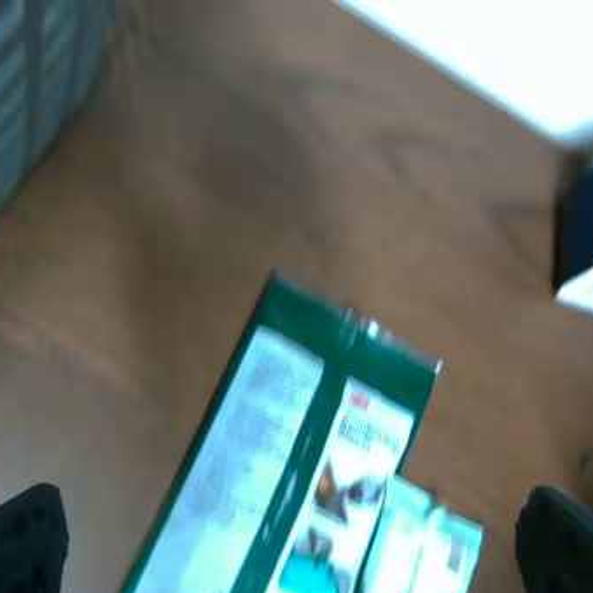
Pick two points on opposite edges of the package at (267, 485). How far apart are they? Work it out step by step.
True size ≈ 13.2 cm
Edges: (190, 449), (372, 535)
Apparent size = √((372 − 190)² + (535 − 449)²) = 201 px
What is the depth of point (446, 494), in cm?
40.1
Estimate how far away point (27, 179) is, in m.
0.346
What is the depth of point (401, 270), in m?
0.429
